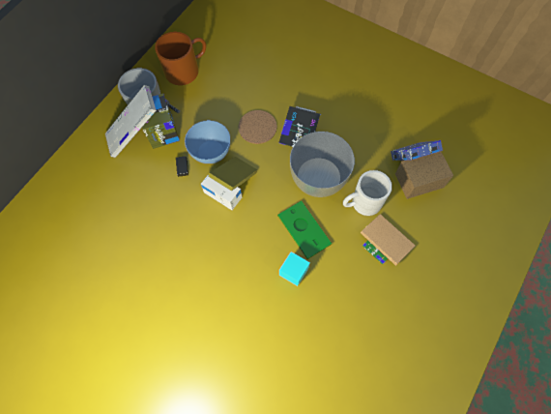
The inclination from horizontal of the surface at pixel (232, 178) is 33°.
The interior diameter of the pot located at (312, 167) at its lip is 6 inches.
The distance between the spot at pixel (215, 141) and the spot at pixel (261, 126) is 5 inches.
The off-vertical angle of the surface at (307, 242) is 89°.
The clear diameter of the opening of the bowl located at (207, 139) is 4 inches.
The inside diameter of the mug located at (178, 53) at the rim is 3 inches.
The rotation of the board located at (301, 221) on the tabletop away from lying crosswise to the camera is 58°.
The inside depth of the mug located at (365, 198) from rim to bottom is 3 inches.
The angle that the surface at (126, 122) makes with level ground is 43°.
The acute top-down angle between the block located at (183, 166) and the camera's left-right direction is 81°.
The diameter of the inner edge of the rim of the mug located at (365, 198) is 3 inches.
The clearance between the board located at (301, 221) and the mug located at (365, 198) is 3 inches.
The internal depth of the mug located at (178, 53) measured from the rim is 4 inches.
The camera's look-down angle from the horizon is 67°.
